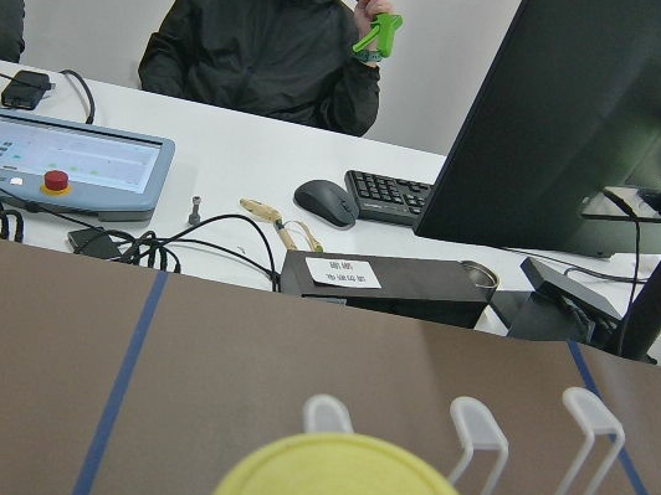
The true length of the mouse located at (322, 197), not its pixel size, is 10.0 cm.
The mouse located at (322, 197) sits 87.6 cm from the camera.
